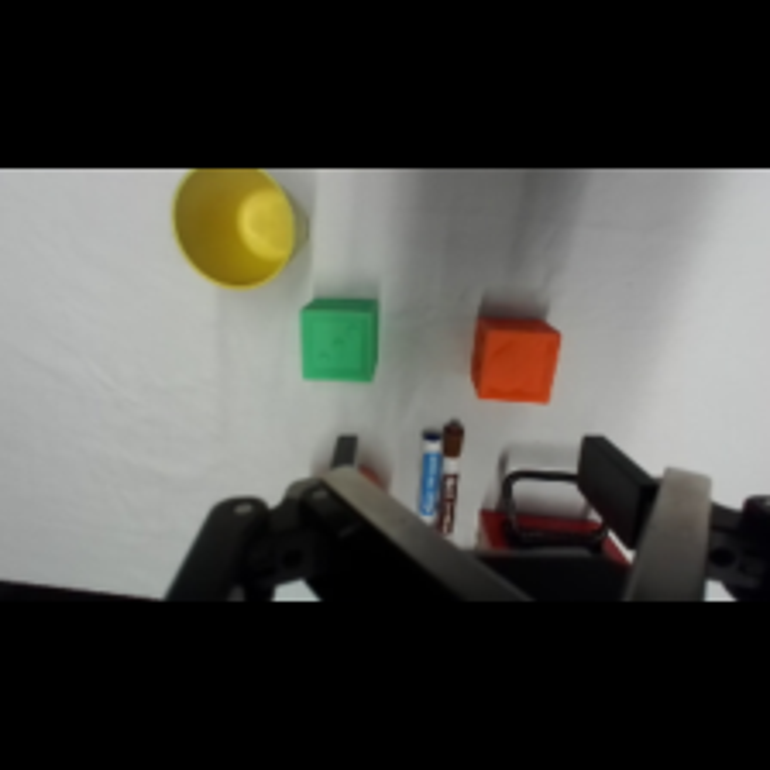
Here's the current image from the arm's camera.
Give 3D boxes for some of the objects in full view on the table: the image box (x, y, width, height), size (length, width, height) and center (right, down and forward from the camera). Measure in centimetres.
- orange cube: [471, 320, 89, 82], [6.0, 5.9, 5.2], [9.9, -2.4, 33.8] cm
- green cube: [302, 299, 76, 83], [6.1, 5.6, 5.1], [-3.2, -4.0, 34.1] cm
- yellow cup: [175, 168, 131, 121], [8.1, 7.2, 7.5], [-9.9, -11.3, 30.7] cm
- brown marker: [437, 419, 27, 117], [11.7, 1.8, 1.6], [6.2, 9.0, 39.9] cm

